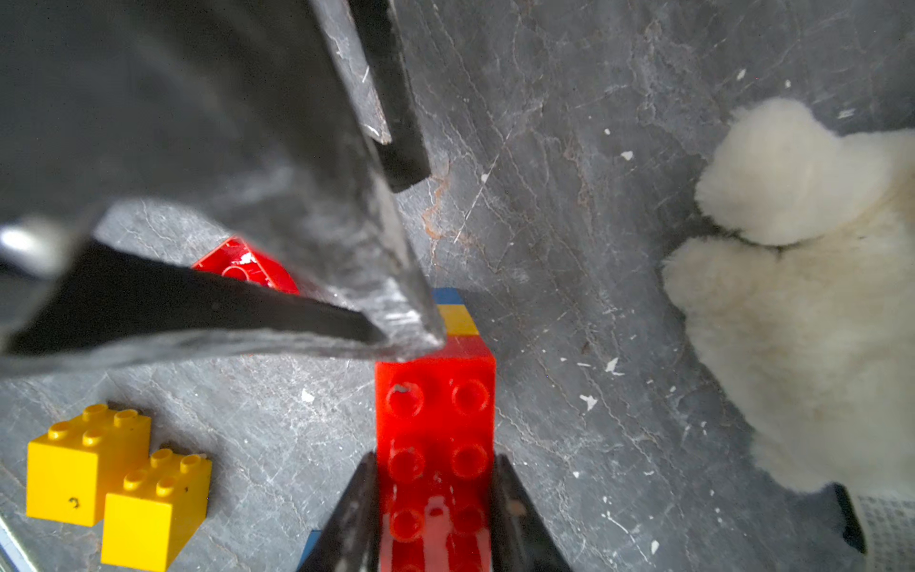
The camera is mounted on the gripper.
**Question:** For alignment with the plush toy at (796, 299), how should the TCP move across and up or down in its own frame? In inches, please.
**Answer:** 5.8 in right / 1.0 in up

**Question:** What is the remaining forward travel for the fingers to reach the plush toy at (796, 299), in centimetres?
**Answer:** 5.6 cm

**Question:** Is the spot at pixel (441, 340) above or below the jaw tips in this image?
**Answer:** above

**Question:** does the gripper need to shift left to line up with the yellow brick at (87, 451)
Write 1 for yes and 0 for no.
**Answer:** 1

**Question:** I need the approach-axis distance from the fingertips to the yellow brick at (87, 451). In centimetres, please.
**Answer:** 4.0 cm

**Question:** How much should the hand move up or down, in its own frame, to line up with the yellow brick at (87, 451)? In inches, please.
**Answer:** 1.8 in down

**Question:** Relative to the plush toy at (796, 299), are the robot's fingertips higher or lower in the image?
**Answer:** lower

